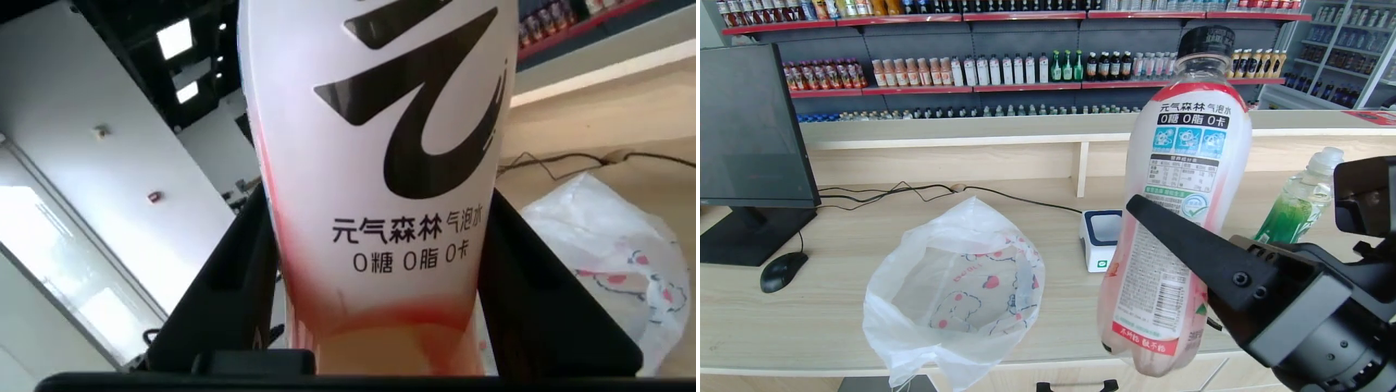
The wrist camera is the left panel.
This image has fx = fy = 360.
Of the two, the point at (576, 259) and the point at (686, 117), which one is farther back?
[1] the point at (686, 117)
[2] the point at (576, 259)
[1] the point at (686, 117)
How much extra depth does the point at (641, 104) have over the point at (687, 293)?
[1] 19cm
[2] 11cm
[1] 19cm
